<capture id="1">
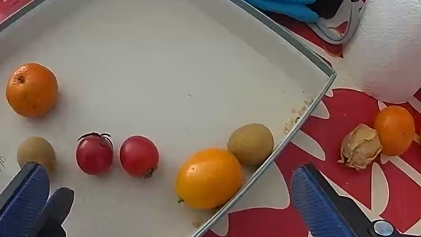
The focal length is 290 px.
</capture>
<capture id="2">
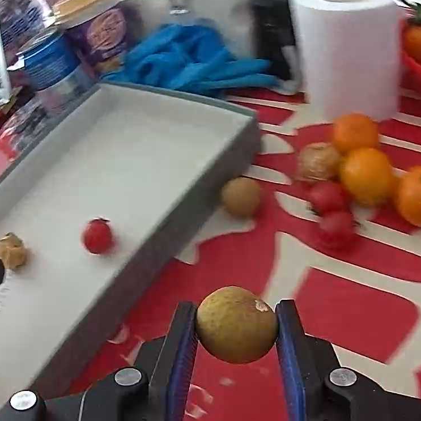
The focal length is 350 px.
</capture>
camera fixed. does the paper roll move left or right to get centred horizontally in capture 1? Left
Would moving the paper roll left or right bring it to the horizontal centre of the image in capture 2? Left
